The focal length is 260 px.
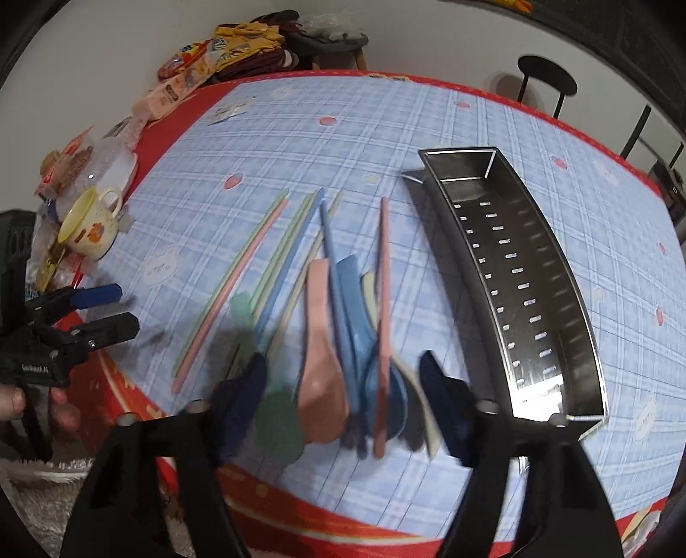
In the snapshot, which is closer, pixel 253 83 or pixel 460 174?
pixel 460 174

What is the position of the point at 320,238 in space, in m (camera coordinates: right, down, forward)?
(-0.019, -0.044, 0.243)

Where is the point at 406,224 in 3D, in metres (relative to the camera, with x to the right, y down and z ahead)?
(0.061, -0.058, 0.239)

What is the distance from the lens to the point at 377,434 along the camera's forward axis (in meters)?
0.15

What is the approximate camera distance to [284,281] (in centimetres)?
23.0

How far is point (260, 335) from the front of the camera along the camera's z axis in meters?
0.21

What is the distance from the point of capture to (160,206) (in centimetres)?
30.8

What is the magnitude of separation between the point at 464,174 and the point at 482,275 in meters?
0.14

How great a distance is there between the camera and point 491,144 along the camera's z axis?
0.910 feet

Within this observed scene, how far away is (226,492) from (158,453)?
16.1 centimetres

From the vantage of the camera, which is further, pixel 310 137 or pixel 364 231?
pixel 310 137

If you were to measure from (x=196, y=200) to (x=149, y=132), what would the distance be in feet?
1.48

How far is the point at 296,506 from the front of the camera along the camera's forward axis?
15.0 centimetres

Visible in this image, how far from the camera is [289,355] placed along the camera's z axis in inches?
7.97

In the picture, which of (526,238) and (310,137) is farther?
(310,137)

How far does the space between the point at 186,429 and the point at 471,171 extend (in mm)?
314

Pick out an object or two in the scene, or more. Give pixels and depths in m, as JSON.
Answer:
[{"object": "perforated stainless-steel utensil tray", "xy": [536, 301], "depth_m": 0.189}, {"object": "blue spoon", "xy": [358, 326], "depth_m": 0.189}, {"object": "green spoon", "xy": [275, 412], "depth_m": 0.185}, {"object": "pink spoon", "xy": [320, 365], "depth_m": 0.184}]

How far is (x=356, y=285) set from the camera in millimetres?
201
